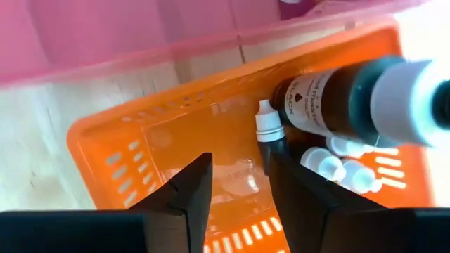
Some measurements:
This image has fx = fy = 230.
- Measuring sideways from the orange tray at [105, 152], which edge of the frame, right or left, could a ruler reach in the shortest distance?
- Left
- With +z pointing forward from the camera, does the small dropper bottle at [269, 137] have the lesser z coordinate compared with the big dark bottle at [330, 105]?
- No
